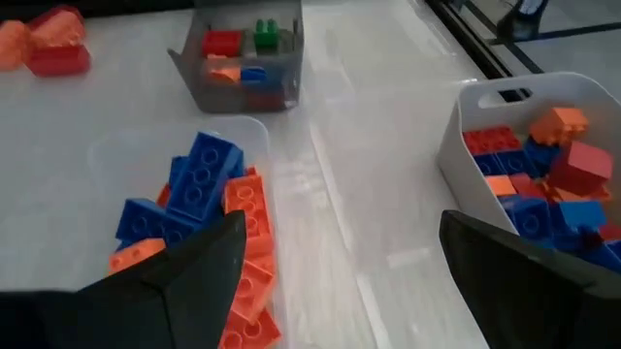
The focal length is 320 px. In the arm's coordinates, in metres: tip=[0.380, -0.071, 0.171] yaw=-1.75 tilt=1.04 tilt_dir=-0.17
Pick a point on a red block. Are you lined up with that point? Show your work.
Red block: pixel (580, 173)
Spot straight below the gripper: (324, 337)
Gap right in the picture ≈ 0.212 m
Gap up in the picture ≈ 0.112 m
Picture right, in the arm's axes = (cos(yaw), sin(yaw)) = (cos(-1.75), sin(-1.75)) = (-0.178, -0.984)
Picture up, in the arm's axes = (-sin(yaw), cos(yaw)) = (0.984, -0.178)
Move = gap right × picture right + gap up × picture up = 0.212 × (-0.178, -0.984) + 0.112 × (0.984, -0.178) = (0.072, -0.229) m
Goal = tip + move = (0.380, -0.071) + (0.072, -0.229) = (0.452, -0.300) m
Length of the move = √(0.072² + (-0.229)²) = 0.240 m
Lined up (within 0.02 m)? 0.240 ≥ 0.02, so no
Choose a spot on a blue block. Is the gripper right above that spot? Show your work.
Blue block: pixel (214, 155)
Spot straight below the gripper: (324, 337)
Gap right in the picture ≈ -0.088 m
Gap up in the picture ≈ 0.116 m
Picture right, in the arm's axes = (cos(yaw), sin(yaw)) = (cos(-1.75), sin(-1.75)) = (-0.178, -0.984)
Picture up, in the arm's axes = (-sin(yaw), cos(yaw)) = (0.984, -0.178)
Move = gap right × picture right + gap up × picture up = -0.088 × (-0.178, -0.984) + 0.116 × (0.984, -0.178) = (0.130, 0.066) m
Goal = tip + move = (0.380, -0.071) + (0.130, 0.066) = (0.510, -0.005) m
Length of the move = √(0.130² + 0.066²) = 0.146 m
Lined up (within 0.02 m)? 0.146 ≥ 0.02, so no
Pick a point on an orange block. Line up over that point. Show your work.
Orange block: pixel (132, 255)
Spot straight below the gripper: (324, 337)
Gap right in the picture ≈ -0.131 m
Gap up in the picture ≈ 0.035 m
Picture right, in the arm's axes = (cos(yaw), sin(yaw)) = (cos(-1.75), sin(-1.75)) = (-0.178, -0.984)
Picture up, in the arm's axes = (-sin(yaw), cos(yaw)) = (0.984, -0.178)
Move = gap right × picture right + gap up × picture up = -0.131 × (-0.178, -0.984) + 0.035 × (0.984, -0.178) = (0.058, 0.123) m
Goal = tip + move = (0.380, -0.071) + (0.058, 0.123) = (0.438, 0.052) m
Length of the move = √(0.058² + 0.123²) = 0.136 m
Lined up already (within 0.02 m)? 0.136 ≥ 0.02, so no
